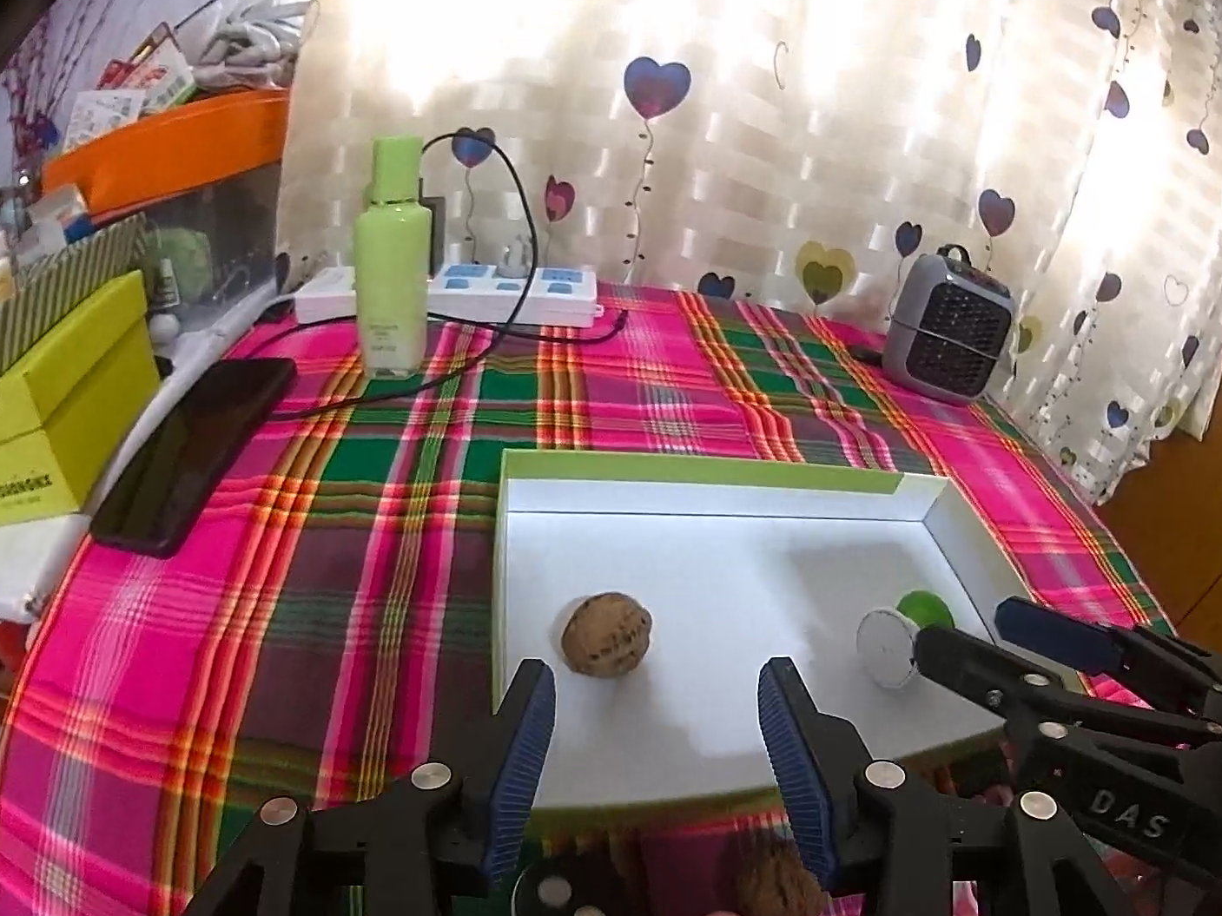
[request] Edge to edge, how wide is the brown speckled ball at (604, 641)?
[reply] 2.8 centimetres
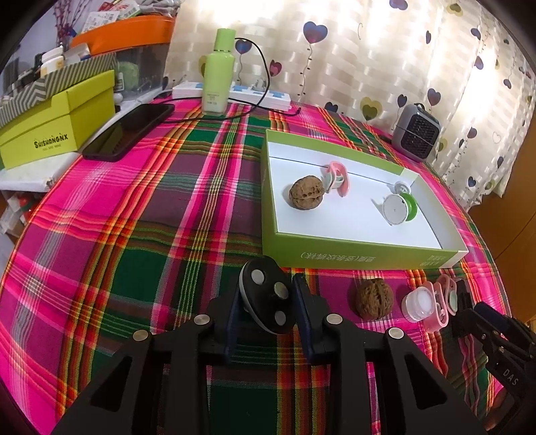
[request] Edge to edge, how wide is the walnut at (306, 192)?
[reply] 3.0 centimetres
